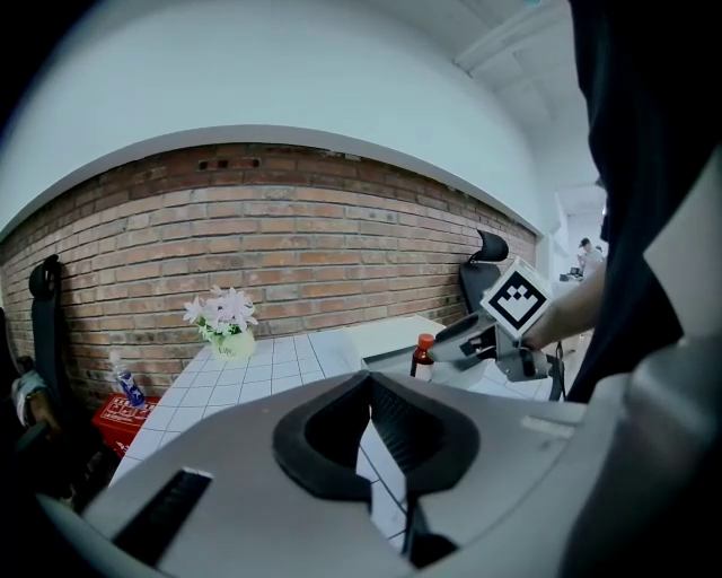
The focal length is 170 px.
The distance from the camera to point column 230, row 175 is 16.9 in.
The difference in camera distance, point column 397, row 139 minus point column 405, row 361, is 5.5 in.
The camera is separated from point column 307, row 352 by 18.2 in.
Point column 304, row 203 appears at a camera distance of 21.7 in.
